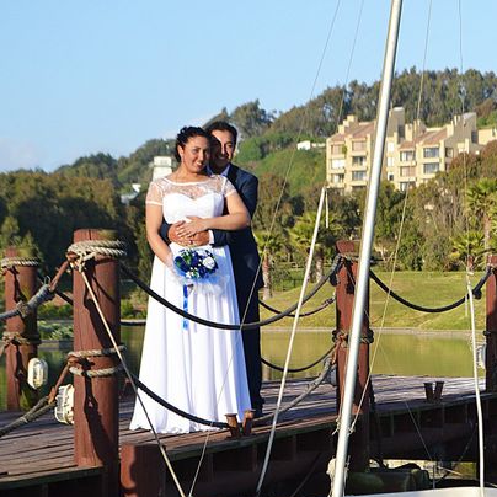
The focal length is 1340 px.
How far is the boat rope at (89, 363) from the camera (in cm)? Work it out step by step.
Edge pixels: (66, 357), (127, 349)
Real span ≈ 39.9 cm
Span in the image = √((127 - 66)² + (357 - 349)²) = 62 px
Depth = focal length · real span / span in the image = 1340 · 39.9 / 62 = 862.4 cm
